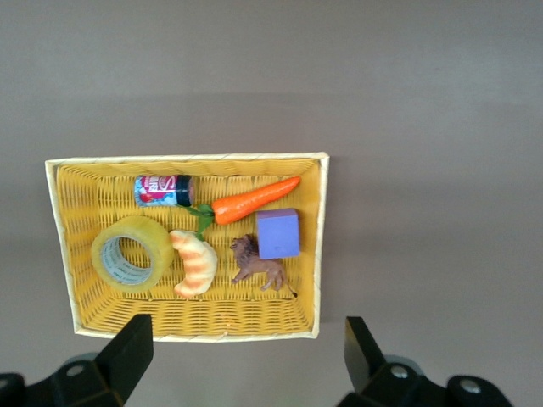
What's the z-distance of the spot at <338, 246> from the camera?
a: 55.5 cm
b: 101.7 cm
a: 55.5 cm
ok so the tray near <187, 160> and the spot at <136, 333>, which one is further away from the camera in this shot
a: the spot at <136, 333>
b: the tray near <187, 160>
b: the tray near <187, 160>
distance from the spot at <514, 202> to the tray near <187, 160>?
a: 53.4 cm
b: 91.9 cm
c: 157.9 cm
a: 53.4 cm
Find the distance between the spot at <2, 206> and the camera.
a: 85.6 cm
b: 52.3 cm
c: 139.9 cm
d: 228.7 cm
b: 52.3 cm
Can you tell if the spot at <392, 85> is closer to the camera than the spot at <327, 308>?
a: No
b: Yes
b: Yes
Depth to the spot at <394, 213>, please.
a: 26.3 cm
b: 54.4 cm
b: 54.4 cm
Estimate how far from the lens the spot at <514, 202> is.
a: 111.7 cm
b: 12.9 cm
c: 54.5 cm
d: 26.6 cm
c: 54.5 cm
